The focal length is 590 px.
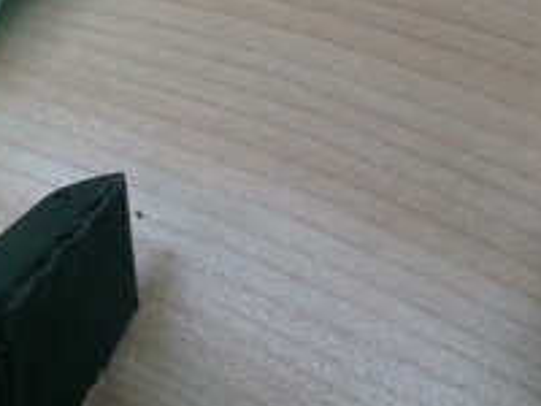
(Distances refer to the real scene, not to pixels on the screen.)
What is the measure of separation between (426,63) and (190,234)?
59 millimetres

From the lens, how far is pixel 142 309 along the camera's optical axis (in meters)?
0.103

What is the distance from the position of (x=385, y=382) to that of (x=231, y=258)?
3.3cm

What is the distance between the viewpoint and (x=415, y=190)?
10.7 cm

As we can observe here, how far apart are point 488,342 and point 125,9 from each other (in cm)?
10.2

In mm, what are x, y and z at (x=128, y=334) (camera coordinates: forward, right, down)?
(101, -23, 22)

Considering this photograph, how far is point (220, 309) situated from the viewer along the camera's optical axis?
0.332 feet

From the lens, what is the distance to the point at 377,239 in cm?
10.4

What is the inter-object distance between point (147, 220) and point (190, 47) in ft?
0.133

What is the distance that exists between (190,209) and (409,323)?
0.044 m

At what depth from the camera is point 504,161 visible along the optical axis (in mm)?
108

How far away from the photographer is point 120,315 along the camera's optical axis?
0.090 m

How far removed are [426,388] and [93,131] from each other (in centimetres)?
7.8

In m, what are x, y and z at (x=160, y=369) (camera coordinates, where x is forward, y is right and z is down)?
(0.098, -0.017, 0.027)

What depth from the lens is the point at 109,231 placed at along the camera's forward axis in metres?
0.080

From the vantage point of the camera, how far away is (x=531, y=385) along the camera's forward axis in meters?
0.091

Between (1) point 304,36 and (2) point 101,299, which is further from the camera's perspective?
(1) point 304,36

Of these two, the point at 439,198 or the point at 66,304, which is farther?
the point at 439,198

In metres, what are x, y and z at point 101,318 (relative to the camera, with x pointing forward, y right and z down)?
(0.079, -0.022, 0.015)

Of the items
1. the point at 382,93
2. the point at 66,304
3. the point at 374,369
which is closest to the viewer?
the point at 66,304

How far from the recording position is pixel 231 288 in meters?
0.103

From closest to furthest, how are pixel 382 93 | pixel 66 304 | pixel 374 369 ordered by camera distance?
pixel 66 304, pixel 374 369, pixel 382 93

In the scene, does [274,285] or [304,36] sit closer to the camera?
[274,285]
